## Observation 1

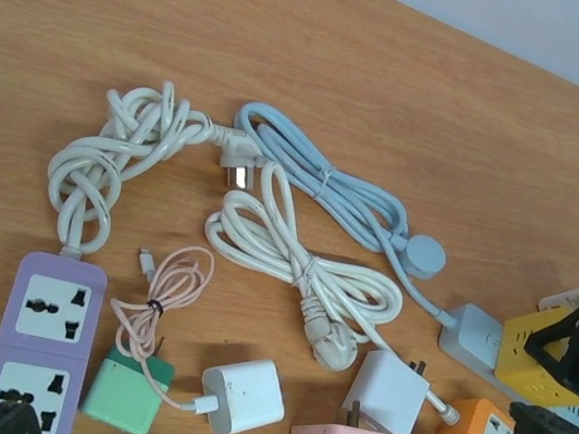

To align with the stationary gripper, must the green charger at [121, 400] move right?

Yep

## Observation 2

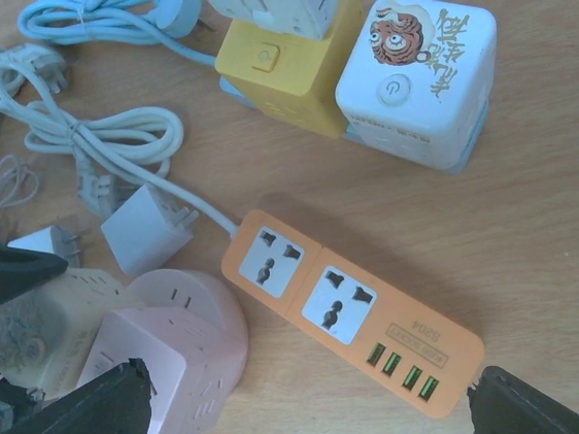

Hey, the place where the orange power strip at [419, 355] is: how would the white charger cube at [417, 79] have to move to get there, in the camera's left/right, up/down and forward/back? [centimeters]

1.2 right, 12.6 down and 3.9 forward

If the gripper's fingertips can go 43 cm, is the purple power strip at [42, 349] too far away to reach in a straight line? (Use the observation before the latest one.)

Nope

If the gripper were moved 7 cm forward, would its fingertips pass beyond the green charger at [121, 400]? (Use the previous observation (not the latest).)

Nope

